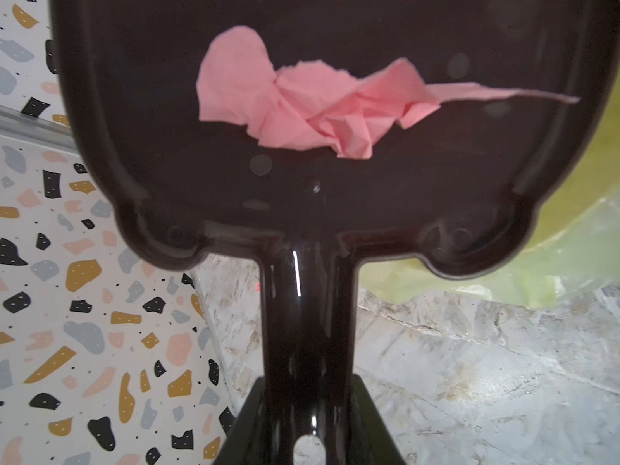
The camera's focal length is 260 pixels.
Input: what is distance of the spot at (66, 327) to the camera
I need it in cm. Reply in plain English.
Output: The depth of the spot at (66, 327) is 38.1 cm.
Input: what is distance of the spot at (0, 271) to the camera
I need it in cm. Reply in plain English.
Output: The depth of the spot at (0, 271) is 35.2 cm.
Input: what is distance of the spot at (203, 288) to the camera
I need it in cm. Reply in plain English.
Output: The depth of the spot at (203, 288) is 52.1 cm.
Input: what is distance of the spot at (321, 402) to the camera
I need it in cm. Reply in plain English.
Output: The depth of the spot at (321, 402) is 7.6 cm.
